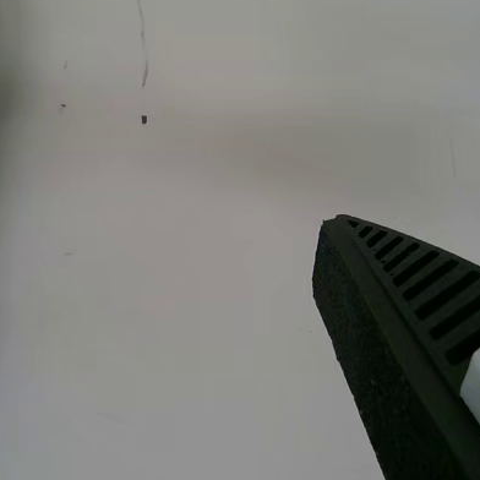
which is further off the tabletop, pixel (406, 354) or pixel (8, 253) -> pixel (406, 354)
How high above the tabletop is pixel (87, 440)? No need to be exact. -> approx. 0 centimeters
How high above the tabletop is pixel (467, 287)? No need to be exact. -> approx. 23 centimeters
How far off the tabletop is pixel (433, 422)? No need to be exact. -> approx. 25 centimeters
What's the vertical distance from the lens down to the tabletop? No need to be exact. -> approx. 32 centimeters
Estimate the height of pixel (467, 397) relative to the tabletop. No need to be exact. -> approx. 25 centimeters
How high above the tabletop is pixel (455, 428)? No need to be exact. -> approx. 25 centimeters
